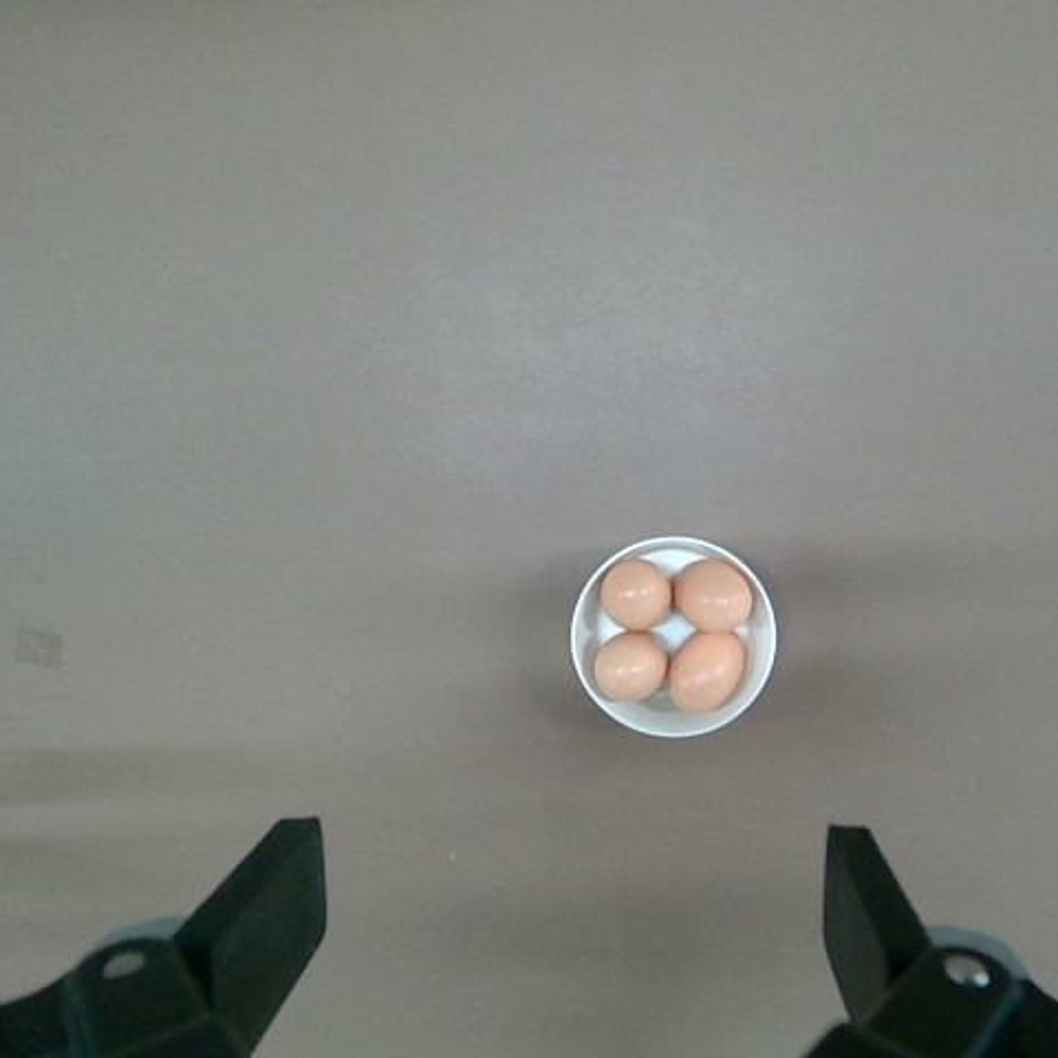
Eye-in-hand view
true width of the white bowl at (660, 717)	12 centimetres
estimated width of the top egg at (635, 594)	4 centimetres
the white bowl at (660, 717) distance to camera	51 centimetres
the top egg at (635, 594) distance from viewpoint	49 centimetres
